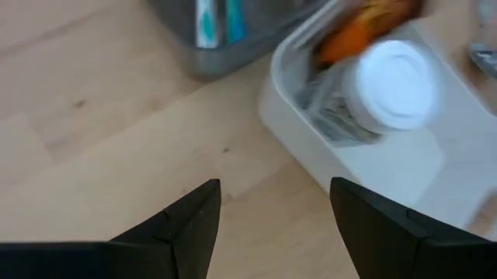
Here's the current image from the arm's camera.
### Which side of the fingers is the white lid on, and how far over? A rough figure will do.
Right: 62 millimeters

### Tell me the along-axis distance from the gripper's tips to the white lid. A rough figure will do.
28 millimeters

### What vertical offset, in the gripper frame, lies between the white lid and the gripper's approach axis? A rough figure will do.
Up: 38 millimeters

